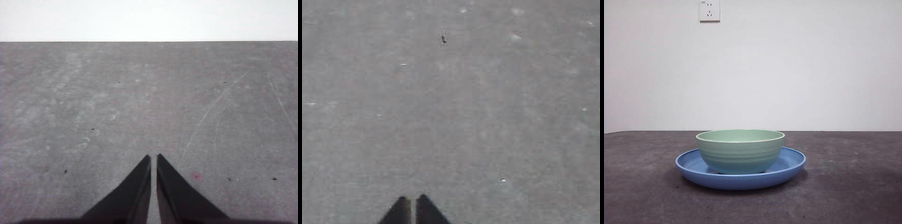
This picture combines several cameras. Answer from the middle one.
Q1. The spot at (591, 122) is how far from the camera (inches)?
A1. About 14.8 inches from the camera.

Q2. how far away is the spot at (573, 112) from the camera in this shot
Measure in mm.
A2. Close to 385 millimetres.

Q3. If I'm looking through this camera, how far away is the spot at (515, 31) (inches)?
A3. Somewhere near 20.0 inches.

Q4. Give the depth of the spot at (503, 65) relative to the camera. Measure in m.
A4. It's 0.440 metres away.

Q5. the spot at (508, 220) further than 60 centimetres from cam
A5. no

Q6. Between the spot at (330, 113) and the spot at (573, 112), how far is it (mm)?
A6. Around 193 millimetres.

